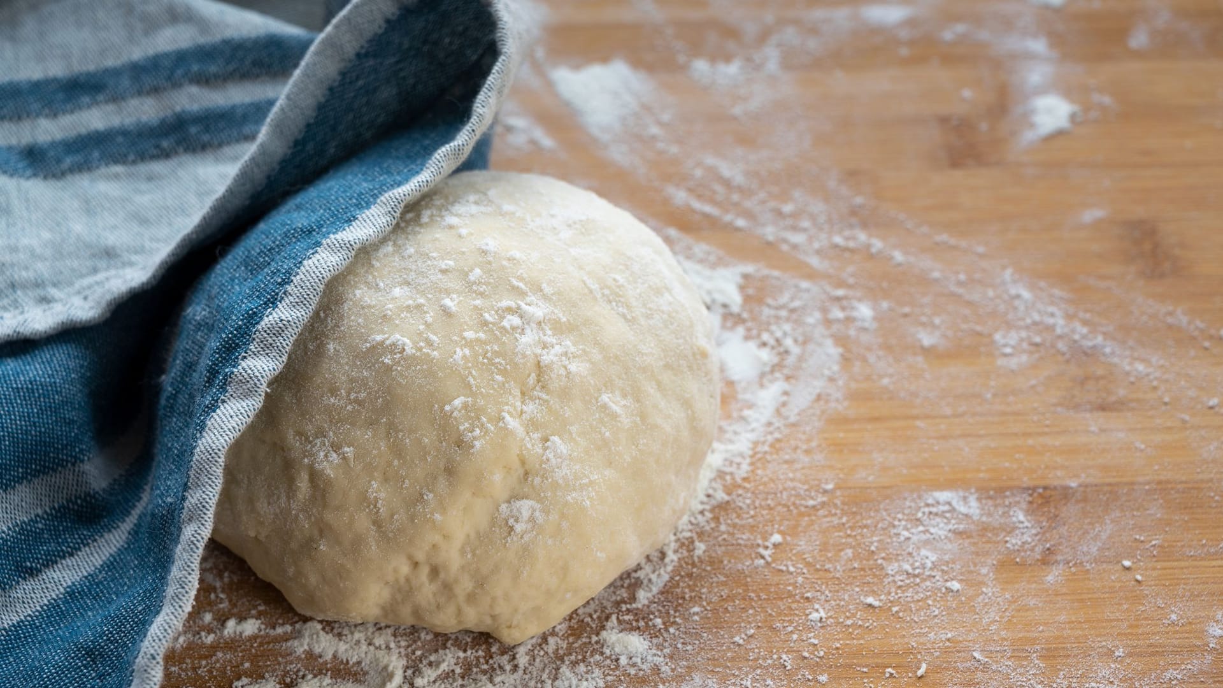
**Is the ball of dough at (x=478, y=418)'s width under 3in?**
No

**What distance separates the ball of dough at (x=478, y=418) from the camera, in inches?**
Roughly 19.9in from the viewpoint.

